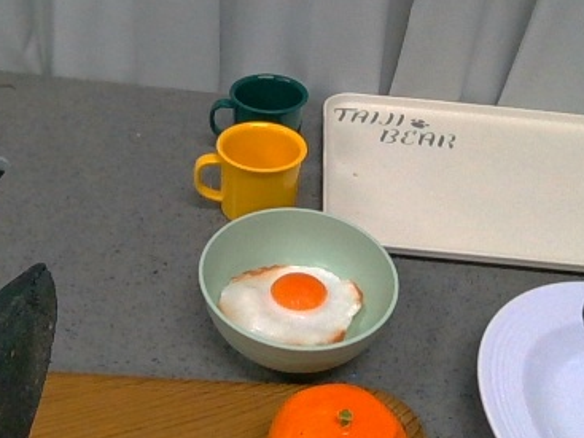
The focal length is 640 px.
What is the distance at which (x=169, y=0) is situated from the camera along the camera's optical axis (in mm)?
678

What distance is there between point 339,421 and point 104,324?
204mm

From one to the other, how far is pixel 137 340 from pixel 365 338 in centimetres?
15.9

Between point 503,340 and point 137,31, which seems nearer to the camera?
point 503,340

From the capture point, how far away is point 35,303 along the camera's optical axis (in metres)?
0.091

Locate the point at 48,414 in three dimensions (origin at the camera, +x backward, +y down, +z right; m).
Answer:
(-0.376, 0.116, -0.144)

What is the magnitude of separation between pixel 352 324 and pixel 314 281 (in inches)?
1.74

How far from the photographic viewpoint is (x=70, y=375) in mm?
401

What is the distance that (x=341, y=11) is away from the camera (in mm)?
671

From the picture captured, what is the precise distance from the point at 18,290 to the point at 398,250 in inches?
18.39

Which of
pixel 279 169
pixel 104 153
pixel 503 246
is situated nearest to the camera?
pixel 279 169

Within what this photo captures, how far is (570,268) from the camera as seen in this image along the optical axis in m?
0.541

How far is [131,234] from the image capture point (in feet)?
1.739

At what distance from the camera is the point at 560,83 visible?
711 millimetres

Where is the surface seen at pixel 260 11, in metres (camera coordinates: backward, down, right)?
(-0.688, -0.229, -0.035)

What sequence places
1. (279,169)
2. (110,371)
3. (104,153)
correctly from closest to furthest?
(110,371), (279,169), (104,153)

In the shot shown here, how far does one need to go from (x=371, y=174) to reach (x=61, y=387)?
0.357 metres

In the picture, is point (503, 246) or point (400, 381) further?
point (503, 246)

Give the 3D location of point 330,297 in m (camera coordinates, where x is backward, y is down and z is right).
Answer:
(-0.463, 0.055, 0.027)

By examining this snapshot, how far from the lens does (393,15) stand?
0.687m

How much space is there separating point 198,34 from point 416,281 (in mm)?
375

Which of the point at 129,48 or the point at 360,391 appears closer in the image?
the point at 360,391

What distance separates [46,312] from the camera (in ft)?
0.316
